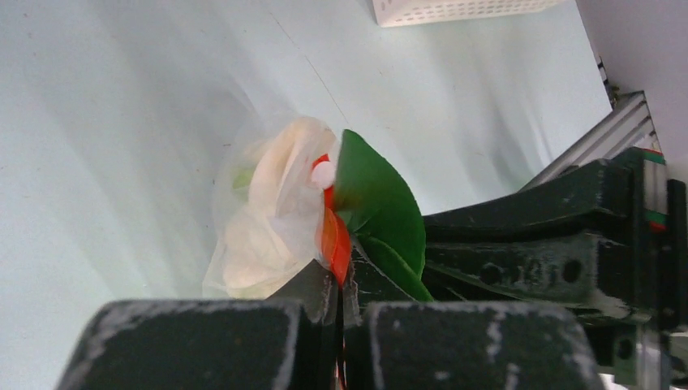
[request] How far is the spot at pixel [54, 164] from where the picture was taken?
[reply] 280 mm
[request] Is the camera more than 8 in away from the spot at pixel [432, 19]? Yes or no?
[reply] yes
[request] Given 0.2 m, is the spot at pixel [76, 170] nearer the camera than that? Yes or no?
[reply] no
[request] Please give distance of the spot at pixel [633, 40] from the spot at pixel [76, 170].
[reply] 768 mm
